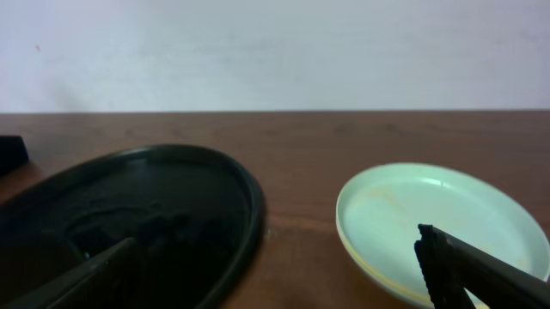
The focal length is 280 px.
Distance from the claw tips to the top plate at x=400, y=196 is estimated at 30.1 cm.
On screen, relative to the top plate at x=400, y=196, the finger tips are lower.
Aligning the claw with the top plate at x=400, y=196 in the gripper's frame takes 15.9 cm right and 12.2 cm down.
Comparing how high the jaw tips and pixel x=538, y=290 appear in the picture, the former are higher.
